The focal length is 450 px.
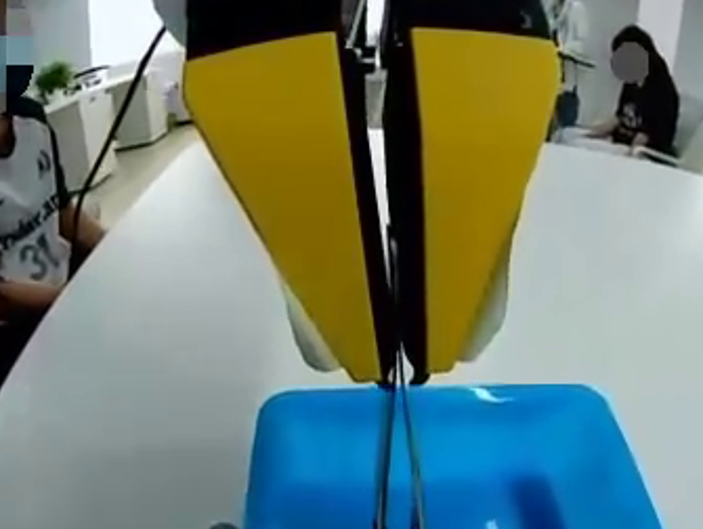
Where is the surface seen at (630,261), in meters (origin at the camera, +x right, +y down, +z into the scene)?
(0.242, -0.013, 0.337)

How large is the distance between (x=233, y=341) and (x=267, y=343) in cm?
2.1

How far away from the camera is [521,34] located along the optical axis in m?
0.054

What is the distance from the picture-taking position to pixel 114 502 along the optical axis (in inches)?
6.12

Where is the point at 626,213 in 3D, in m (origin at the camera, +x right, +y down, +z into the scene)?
(0.308, -0.073, 0.439)

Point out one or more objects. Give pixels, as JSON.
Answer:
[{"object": "tweezers", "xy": [393, 456]}]

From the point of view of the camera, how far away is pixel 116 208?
2561 mm

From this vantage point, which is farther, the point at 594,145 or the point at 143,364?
the point at 594,145

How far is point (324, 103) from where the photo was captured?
55mm

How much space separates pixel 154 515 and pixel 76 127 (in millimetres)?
3456

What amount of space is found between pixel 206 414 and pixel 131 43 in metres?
4.928

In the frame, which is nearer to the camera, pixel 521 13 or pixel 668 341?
pixel 521 13

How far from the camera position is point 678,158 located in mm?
1731

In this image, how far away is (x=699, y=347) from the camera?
23.8cm

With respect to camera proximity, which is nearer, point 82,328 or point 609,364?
point 609,364

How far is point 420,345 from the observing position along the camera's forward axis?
0.196 ft

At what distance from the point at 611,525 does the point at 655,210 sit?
0.484 m

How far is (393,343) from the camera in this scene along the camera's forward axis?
0.204 ft
